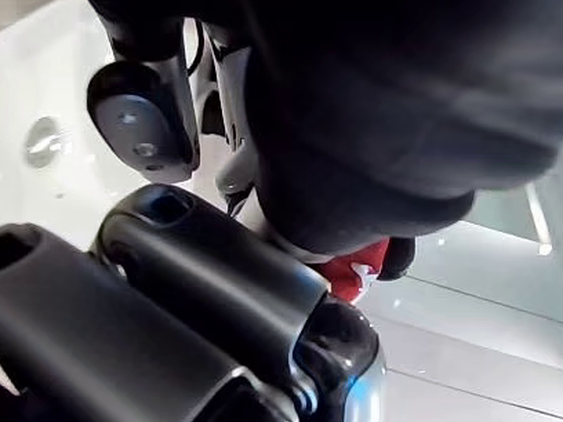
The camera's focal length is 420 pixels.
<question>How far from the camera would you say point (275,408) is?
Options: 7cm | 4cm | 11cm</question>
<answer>7cm</answer>
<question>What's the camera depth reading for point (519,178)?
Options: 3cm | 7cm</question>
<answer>7cm</answer>
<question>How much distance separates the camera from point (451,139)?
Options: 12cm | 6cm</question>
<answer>6cm</answer>
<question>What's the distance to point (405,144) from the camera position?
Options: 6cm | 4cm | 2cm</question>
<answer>6cm</answer>
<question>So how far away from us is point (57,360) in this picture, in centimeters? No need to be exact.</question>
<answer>7cm</answer>
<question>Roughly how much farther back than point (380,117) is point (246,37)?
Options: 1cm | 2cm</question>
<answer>2cm</answer>
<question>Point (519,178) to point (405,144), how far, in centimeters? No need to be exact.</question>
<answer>2cm</answer>
